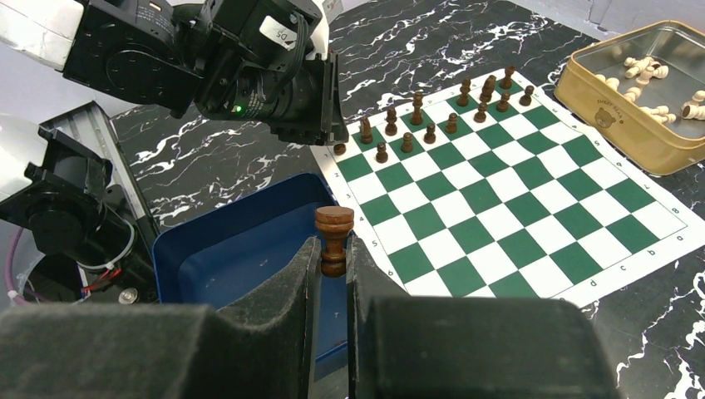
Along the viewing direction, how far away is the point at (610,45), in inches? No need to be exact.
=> 19 in.
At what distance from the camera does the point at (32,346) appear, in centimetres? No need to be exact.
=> 3 cm.
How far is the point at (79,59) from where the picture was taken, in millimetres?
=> 225 mm.
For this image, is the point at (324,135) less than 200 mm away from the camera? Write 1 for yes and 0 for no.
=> 0
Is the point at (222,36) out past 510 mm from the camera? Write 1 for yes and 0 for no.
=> 0
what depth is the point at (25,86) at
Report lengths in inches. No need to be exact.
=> 20 in.
